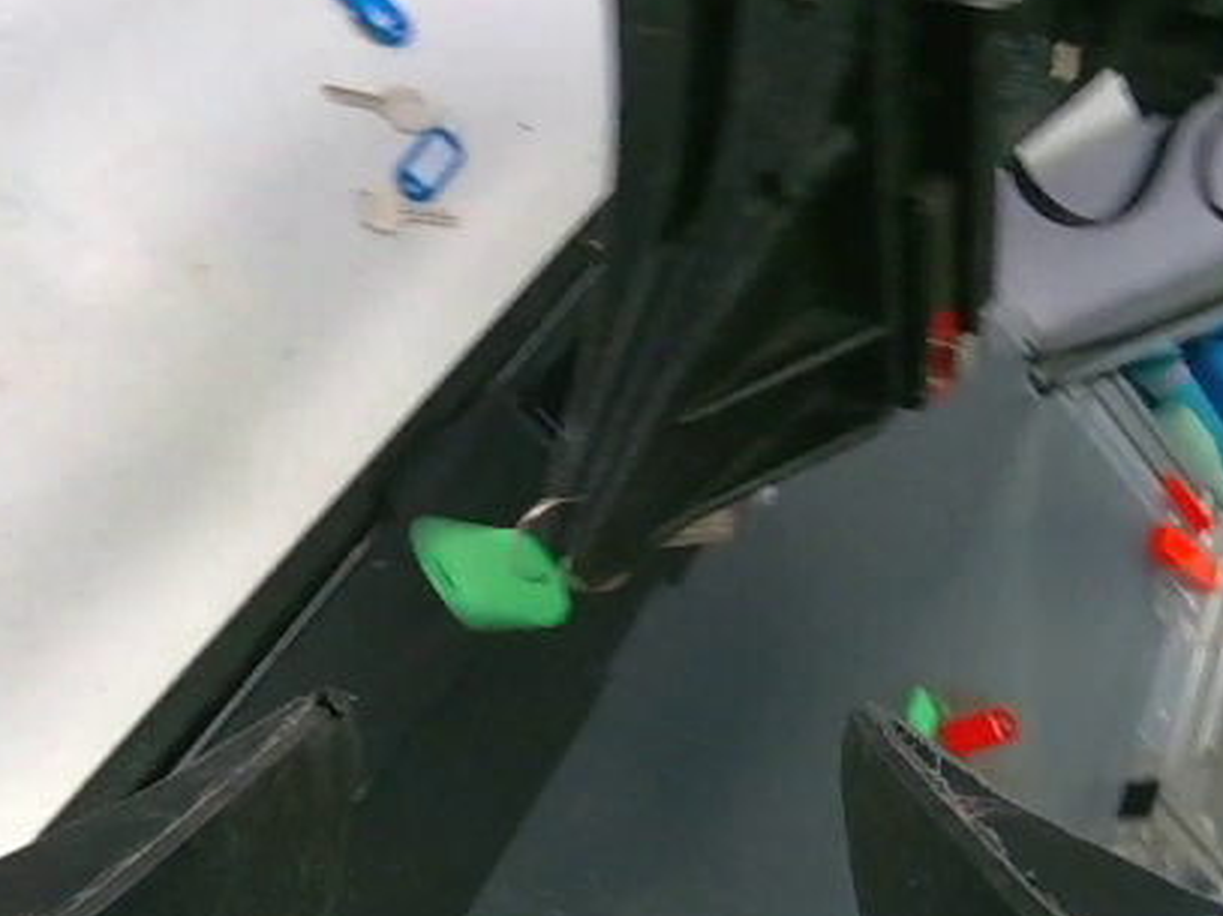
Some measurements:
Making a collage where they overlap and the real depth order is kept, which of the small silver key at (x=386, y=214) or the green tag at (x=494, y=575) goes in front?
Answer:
the green tag
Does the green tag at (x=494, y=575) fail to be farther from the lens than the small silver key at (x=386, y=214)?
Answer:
yes
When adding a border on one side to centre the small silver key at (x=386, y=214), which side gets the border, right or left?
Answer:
left
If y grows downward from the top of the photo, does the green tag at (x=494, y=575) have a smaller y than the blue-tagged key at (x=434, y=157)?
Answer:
no
